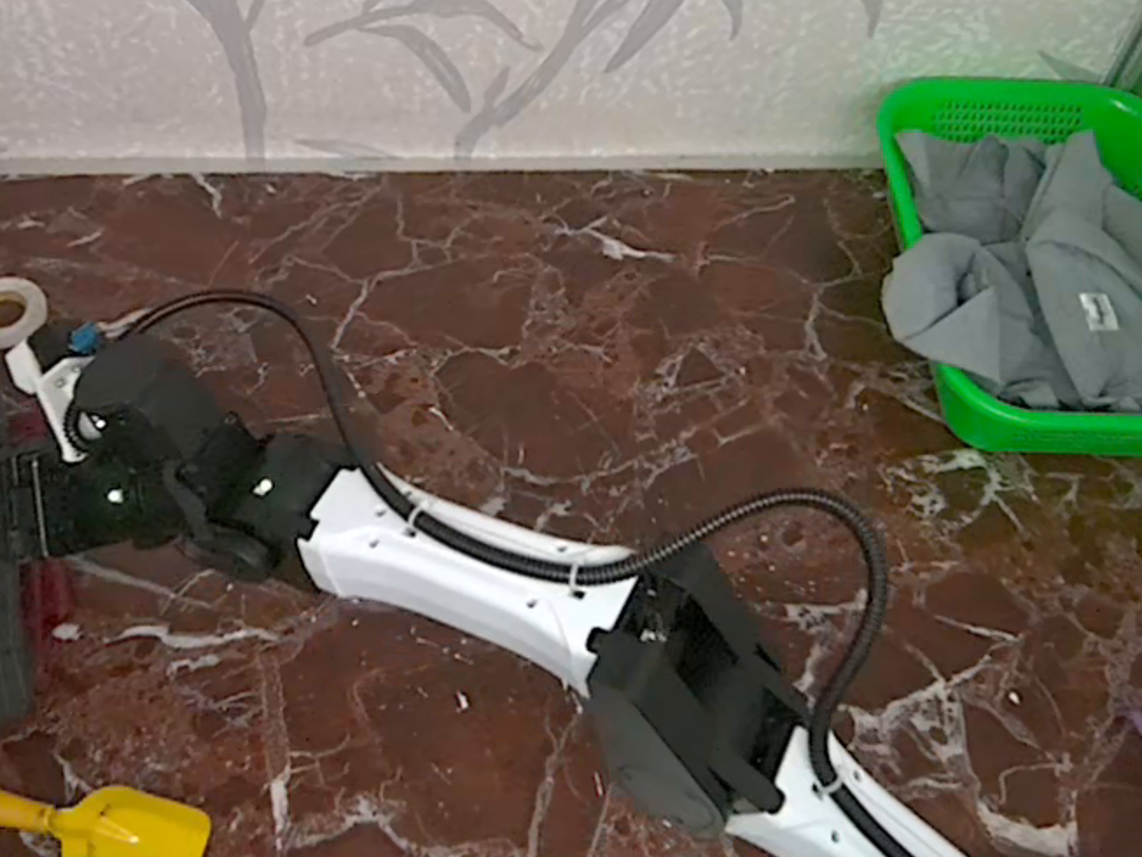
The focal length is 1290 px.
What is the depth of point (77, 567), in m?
0.979
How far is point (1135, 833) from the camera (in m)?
0.857
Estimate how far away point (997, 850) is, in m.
0.852
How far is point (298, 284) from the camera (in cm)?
116.5
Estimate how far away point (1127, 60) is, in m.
1.172
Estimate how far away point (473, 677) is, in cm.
92.6
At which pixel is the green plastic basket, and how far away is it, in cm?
(1064, 292), 104.8 cm
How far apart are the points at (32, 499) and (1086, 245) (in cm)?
82.9
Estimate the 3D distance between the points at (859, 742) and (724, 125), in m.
0.602
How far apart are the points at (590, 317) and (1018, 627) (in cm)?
41.2
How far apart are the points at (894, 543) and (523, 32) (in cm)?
54.1
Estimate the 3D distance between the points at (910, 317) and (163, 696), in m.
0.628
